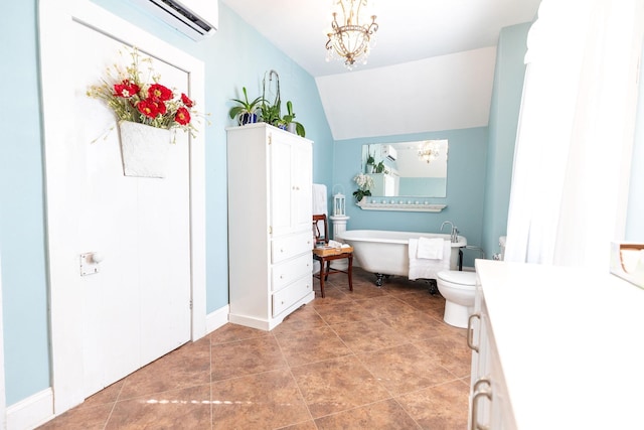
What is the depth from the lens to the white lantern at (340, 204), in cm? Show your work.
Edges: (339, 192), (339, 216)
Real span across the line of sight ≈ 37.7 cm
Apparent span = 216 - 192 = 24 px
Focal length ≈ 310 px
Depth = focal length * real span / apparent span = 310 * 37.7 / 24 = 487.0 cm
